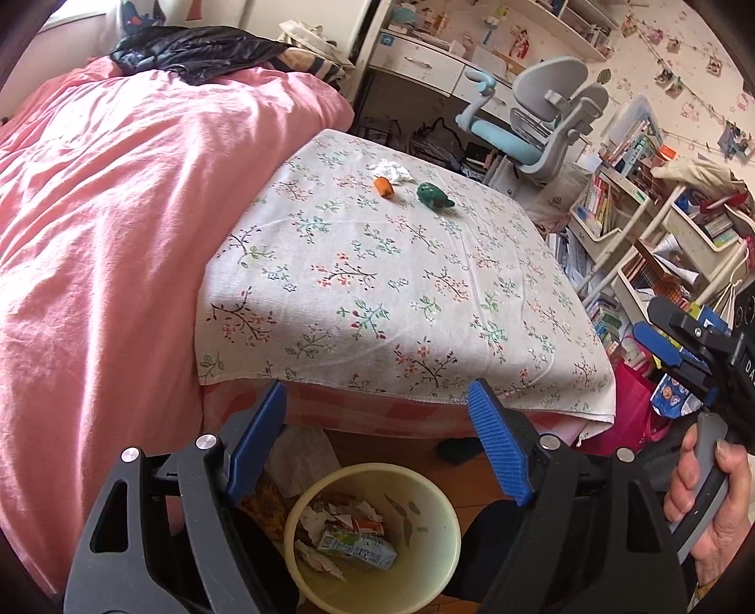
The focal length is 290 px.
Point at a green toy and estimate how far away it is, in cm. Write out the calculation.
Pixel: (433, 195)
Edges: (418, 186), (448, 208)
Apparent span = √((448 - 418)² + (208 - 186)²) = 37 px
Actual span ≈ 5.6 cm
Depth = focal length · actual span / apparent span = 290 · 5.6 / 37 = 43.9 cm
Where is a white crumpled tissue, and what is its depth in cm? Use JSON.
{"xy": [390, 170], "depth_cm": 45.1}
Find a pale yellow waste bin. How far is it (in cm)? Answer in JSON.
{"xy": [425, 482], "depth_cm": 31.2}
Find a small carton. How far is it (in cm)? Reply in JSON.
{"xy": [356, 548], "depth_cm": 34.0}
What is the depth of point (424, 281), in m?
0.290
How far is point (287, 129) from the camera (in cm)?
40.0
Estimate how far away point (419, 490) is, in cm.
32.2
